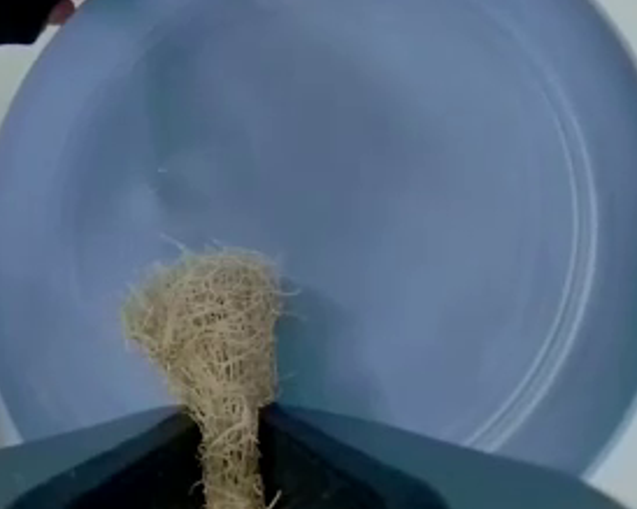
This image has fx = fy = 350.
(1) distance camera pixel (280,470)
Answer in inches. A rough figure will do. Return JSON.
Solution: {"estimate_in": 4}
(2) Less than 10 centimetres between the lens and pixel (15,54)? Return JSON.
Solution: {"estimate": false}
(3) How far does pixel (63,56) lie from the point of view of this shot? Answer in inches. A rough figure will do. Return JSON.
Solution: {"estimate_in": 5}
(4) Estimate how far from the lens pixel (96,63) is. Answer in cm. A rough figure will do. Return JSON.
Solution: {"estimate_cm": 13}
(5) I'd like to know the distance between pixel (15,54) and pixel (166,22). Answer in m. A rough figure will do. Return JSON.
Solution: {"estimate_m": 0.17}
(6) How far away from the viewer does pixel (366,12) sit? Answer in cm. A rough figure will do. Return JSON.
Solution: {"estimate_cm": 12}
